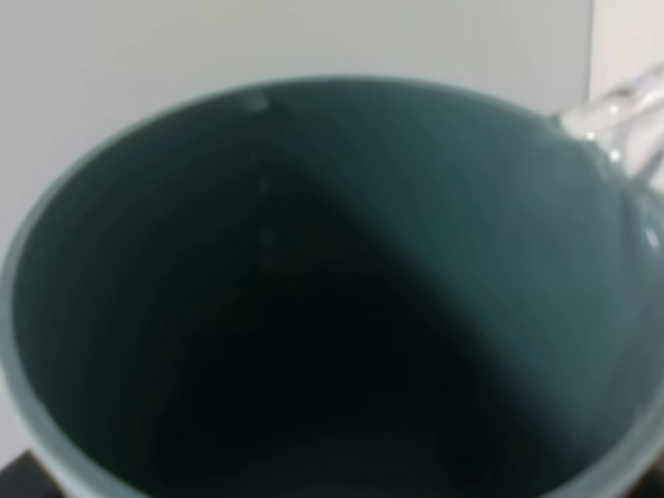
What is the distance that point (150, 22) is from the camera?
290 millimetres

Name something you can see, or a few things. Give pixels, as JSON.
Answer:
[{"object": "clear stream", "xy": [612, 104]}]
